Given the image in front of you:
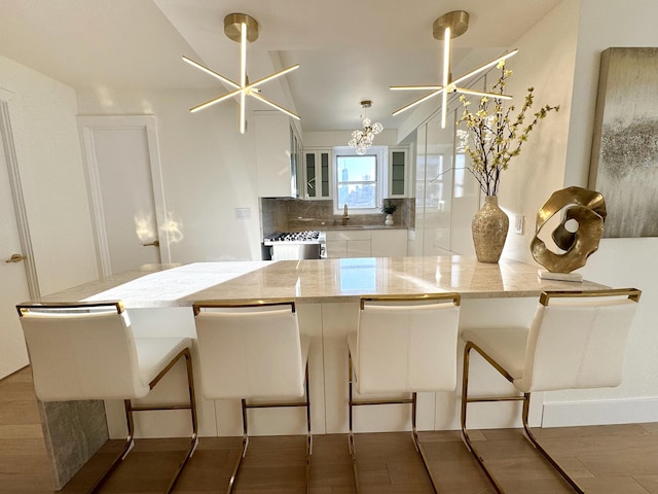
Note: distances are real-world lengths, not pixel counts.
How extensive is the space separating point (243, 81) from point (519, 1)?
55.5 inches

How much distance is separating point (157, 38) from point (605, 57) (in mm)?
2648

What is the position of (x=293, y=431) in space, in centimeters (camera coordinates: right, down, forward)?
(-20, 104, 160)

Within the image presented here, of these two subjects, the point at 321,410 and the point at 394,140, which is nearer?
the point at 321,410

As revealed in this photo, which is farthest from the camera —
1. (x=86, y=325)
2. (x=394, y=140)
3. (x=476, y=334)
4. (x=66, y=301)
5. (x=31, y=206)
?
(x=394, y=140)

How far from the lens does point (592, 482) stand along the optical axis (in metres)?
1.30

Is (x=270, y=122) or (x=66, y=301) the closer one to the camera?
(x=66, y=301)

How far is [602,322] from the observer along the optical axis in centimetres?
104

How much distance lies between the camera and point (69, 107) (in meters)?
2.74

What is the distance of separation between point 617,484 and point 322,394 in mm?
1407

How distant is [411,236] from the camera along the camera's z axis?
4461mm

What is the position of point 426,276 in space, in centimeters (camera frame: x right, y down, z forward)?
(50, 15, 144)

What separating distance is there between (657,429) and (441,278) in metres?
1.58

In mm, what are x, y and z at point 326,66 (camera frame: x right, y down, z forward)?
(-23, -1594, 2492)

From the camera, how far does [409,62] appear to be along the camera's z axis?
8.00 feet

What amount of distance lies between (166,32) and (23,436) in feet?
8.66

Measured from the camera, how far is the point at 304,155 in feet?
16.0

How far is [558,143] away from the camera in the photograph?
1.46m

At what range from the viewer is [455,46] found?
69.6 inches

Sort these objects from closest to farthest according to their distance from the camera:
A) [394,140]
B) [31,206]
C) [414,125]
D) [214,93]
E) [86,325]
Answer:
[86,325]
[31,206]
[214,93]
[414,125]
[394,140]

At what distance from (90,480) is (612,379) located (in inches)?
92.7

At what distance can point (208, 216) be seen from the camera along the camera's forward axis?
3.02 m

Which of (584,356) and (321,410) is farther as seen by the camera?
(321,410)
